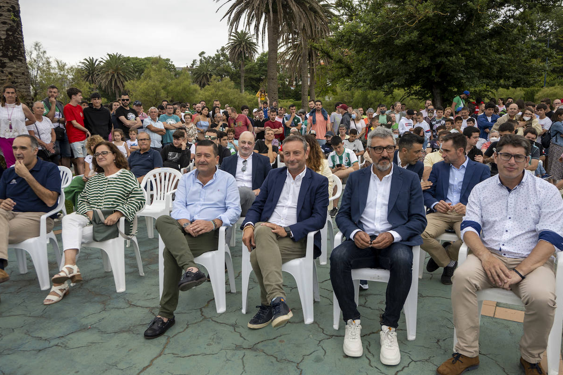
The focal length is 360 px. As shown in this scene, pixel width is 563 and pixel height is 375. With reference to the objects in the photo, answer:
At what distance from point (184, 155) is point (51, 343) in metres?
4.16

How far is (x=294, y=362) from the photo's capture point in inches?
93.6

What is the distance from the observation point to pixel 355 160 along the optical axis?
19.8 feet

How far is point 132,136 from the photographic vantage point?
734 cm

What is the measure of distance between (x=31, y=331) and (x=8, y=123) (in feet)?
14.3

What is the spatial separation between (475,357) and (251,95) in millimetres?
30333

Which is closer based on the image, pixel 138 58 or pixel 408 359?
pixel 408 359

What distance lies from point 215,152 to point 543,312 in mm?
2817

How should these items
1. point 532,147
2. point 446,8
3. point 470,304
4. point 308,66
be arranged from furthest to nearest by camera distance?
point 308,66, point 446,8, point 532,147, point 470,304

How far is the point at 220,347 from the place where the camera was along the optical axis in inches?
101

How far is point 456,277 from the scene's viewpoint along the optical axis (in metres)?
2.32

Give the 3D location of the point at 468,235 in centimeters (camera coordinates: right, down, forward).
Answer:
(130, 33, 249)

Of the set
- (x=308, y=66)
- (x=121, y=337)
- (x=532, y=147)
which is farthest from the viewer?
(x=308, y=66)

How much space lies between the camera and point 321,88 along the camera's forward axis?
27.2 metres

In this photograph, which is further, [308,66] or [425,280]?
[308,66]

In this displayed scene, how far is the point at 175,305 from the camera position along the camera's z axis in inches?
114

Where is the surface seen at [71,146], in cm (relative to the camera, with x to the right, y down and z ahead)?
(-406, -79, 706)

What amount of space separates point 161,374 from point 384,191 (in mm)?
2039

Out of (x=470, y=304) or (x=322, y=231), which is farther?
(x=322, y=231)

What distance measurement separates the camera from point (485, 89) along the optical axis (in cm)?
1550

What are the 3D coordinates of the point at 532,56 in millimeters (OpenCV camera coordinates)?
(10527, -5494, 15050)

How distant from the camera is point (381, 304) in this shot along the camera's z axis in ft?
10.3

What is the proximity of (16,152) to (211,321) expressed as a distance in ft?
8.20
